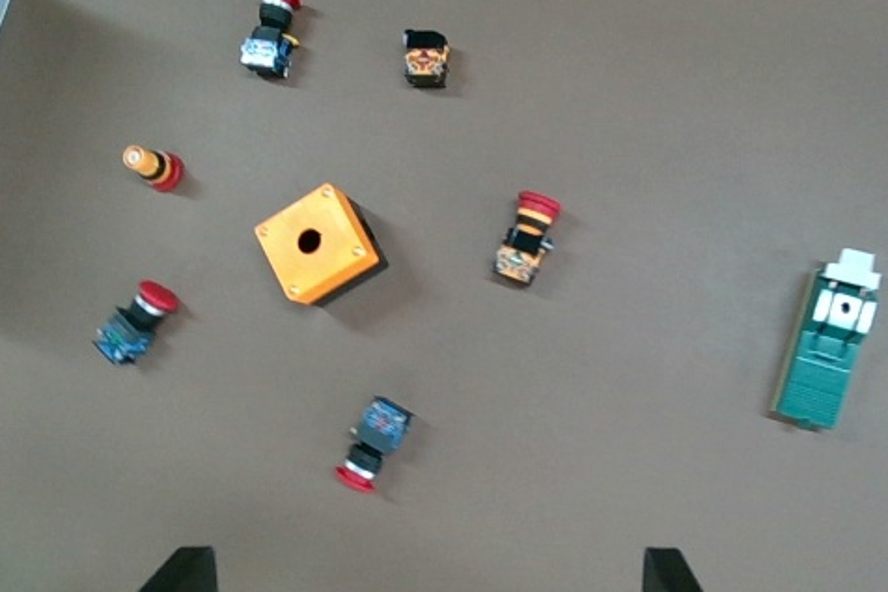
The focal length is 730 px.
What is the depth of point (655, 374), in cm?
60.8
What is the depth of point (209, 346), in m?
0.684
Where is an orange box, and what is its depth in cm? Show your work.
Pixel: (321, 249)
Edge pixels: (274, 271), (364, 221)
Apparent size = √((364 − 274)² + (271 − 221)²) = 103 px
Actual size ≈ 8.6 cm
Depth = focal length × actual size / apparent size = 730 × 8.6 / 103 = 61.0 cm
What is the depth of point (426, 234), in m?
0.655
